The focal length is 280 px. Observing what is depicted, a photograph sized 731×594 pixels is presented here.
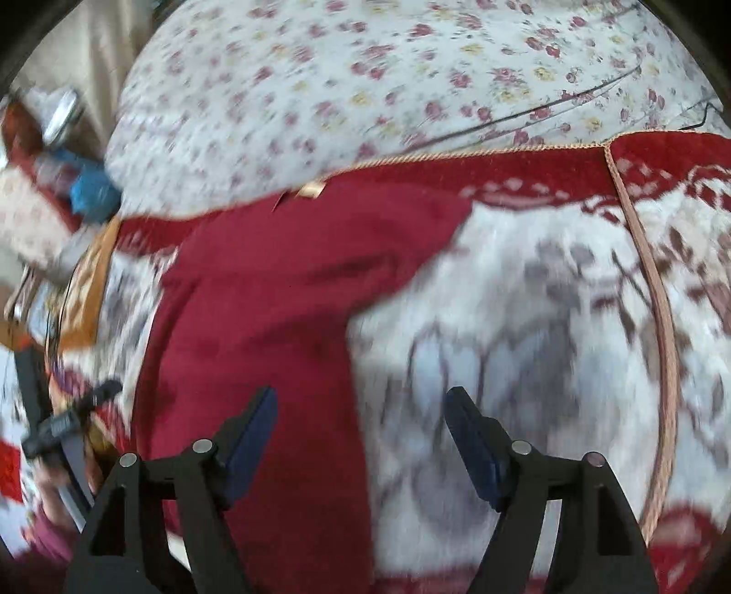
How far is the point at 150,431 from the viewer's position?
0.804 ft

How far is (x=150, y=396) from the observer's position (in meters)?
0.267

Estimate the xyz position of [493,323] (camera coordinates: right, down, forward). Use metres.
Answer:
(0.093, 0.006, 0.180)

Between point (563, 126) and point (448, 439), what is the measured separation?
1.290 ft

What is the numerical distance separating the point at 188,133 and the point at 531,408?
0.726 meters

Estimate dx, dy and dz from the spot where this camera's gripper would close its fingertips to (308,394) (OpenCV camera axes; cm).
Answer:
(-3.6, 1.7, 5.2)

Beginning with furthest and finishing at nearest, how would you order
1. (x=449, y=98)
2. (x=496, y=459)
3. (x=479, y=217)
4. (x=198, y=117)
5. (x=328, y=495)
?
1. (x=198, y=117)
2. (x=449, y=98)
3. (x=479, y=217)
4. (x=328, y=495)
5. (x=496, y=459)

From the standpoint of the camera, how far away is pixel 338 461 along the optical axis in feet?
0.533

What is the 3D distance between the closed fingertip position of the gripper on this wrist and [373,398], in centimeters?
5.5

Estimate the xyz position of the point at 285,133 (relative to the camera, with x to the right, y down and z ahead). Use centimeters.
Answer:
(-12.0, -29.1, 37.2)

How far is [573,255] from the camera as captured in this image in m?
0.183

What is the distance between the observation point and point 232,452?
0.069 m

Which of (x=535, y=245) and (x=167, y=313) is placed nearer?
(x=535, y=245)

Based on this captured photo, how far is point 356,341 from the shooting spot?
205 millimetres

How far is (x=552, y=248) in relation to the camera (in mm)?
193

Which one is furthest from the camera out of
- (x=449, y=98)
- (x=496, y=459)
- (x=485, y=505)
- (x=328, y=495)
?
(x=449, y=98)

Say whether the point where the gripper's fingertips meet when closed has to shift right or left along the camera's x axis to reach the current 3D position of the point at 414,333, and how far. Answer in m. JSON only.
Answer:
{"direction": "right", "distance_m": 0.037}

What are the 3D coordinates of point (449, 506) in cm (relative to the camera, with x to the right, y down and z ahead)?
(5.3, 11.5, 13.4)

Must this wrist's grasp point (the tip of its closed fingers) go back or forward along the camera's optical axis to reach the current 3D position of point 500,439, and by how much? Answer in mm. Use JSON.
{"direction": "back", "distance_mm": 57}

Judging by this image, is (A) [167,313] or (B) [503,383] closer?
(B) [503,383]

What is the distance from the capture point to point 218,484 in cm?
6.0

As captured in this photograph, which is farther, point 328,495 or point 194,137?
point 194,137

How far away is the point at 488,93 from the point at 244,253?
365 millimetres

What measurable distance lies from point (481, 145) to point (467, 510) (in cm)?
39.5

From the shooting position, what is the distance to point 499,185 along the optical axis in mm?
265

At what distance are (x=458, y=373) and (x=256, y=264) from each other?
0.707ft

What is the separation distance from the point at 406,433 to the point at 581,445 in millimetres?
116
